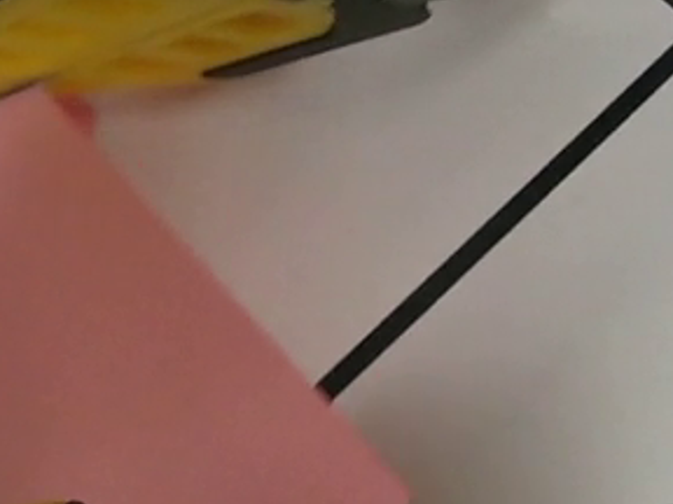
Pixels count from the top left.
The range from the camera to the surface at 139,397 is 16 cm.
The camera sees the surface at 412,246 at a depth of 16 cm.
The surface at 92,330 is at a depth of 16 cm.
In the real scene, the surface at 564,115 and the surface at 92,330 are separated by 9 cm, point to point.
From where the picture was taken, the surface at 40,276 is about 16 cm away.
